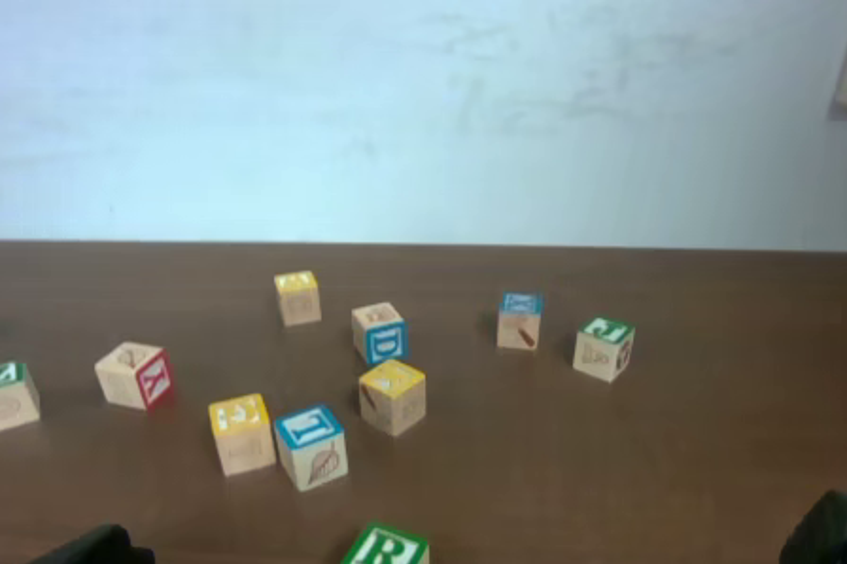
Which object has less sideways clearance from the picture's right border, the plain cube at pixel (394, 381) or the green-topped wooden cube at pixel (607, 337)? the green-topped wooden cube
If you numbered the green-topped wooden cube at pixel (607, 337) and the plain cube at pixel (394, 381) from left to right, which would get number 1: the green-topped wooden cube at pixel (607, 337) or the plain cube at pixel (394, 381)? the plain cube
